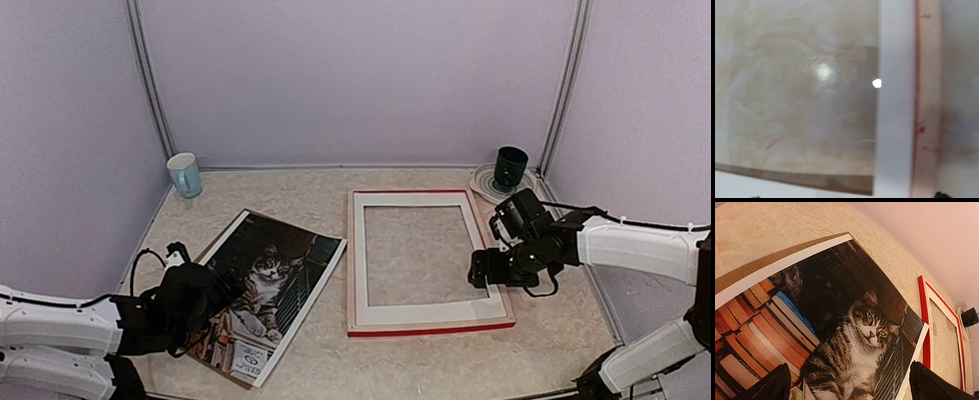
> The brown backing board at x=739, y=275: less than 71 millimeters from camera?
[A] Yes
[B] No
B
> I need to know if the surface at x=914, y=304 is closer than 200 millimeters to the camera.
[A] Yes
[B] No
B
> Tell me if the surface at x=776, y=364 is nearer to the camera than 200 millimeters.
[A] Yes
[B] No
A
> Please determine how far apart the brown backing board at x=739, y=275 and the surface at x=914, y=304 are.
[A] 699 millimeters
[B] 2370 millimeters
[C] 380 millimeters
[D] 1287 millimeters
C
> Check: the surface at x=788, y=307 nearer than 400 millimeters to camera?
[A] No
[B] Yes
B
